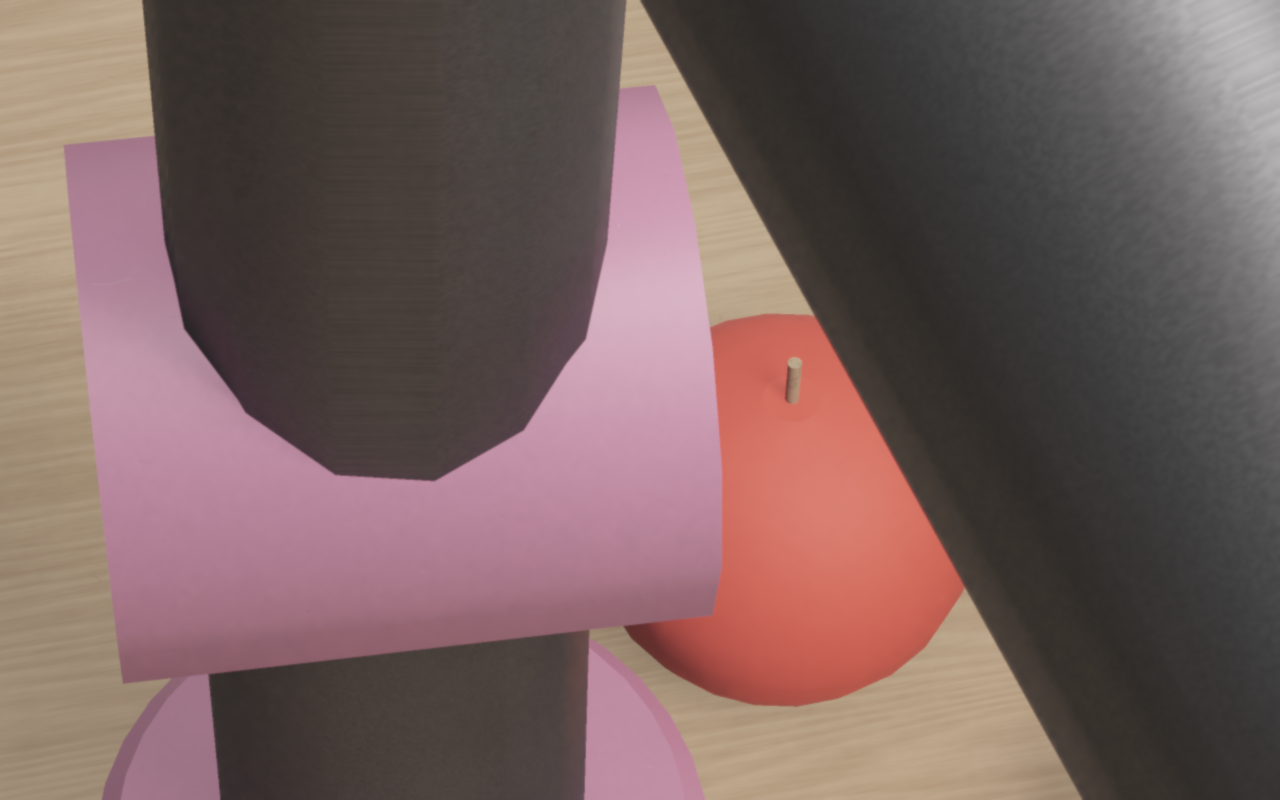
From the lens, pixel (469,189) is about 21.1 inches away.
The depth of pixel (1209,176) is 13.0 inches.
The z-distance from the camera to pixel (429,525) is 23.7 inches.
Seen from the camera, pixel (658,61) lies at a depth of 35.0 inches.
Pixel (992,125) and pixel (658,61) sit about 22.0 inches from each other.
